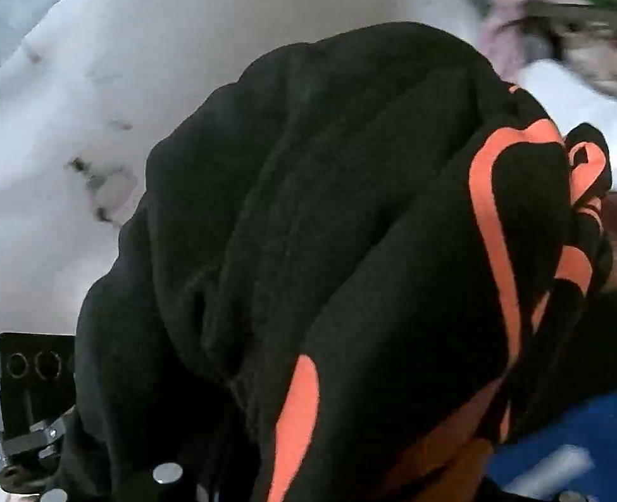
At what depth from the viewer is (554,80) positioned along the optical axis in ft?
2.02

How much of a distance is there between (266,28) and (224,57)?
14.2cm

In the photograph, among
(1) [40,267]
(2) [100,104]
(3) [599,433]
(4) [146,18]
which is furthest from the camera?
(1) [40,267]

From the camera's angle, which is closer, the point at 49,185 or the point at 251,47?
the point at 251,47

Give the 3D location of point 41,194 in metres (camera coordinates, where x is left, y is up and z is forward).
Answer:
(0.955, 0.239, 1.152)

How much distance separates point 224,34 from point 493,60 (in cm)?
68.8

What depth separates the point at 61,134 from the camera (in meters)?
1.05

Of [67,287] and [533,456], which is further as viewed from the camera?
[67,287]

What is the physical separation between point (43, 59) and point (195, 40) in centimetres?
51.2

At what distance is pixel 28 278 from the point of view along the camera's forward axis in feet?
4.41

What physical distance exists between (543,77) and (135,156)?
1125 mm

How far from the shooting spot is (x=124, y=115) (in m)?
1.04

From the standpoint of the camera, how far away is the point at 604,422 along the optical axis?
28.9 cm

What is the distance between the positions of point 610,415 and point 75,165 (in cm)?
144.3

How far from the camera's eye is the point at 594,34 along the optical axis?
1.602 ft

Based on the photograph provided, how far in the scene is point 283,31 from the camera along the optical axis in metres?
0.95

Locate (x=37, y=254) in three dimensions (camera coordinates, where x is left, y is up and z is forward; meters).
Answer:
(1.084, 0.026, 1.283)

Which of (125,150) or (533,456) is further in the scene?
(125,150)

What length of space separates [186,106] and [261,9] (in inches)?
13.91

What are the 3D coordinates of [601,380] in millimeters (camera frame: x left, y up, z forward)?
(-323, -129, 320)

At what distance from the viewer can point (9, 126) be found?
99.6 centimetres

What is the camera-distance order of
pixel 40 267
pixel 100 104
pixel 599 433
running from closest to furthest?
1. pixel 599 433
2. pixel 100 104
3. pixel 40 267

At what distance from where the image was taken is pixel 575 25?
1.771 ft
